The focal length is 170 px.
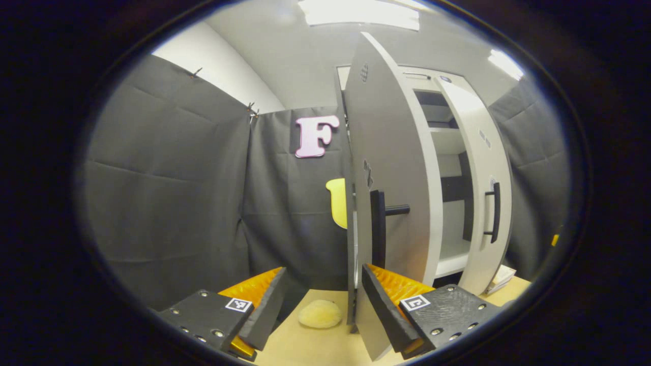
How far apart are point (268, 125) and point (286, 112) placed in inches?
7.56

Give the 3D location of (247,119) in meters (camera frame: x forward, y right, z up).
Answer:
(1.077, -0.611, 0.595)

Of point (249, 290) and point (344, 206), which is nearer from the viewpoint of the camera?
point (249, 290)

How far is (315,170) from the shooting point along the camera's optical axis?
0.961m

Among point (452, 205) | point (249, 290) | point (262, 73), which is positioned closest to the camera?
point (249, 290)

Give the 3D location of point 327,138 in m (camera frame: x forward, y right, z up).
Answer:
(1.024, 0.017, 0.356)

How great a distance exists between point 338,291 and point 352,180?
0.915 m

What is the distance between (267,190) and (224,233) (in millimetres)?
392

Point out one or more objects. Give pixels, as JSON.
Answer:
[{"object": "pale yellow round coaster", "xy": [319, 313]}]

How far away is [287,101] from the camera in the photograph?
109.83 inches

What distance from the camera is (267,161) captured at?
39.27 inches

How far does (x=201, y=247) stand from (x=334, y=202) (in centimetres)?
76.6

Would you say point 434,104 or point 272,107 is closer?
point 434,104

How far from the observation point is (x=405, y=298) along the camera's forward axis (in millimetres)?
72

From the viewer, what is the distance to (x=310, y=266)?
33.61 inches

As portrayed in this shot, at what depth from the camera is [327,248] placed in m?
0.855

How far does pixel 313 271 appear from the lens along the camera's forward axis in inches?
33.49

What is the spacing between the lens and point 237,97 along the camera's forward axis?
1.467 meters
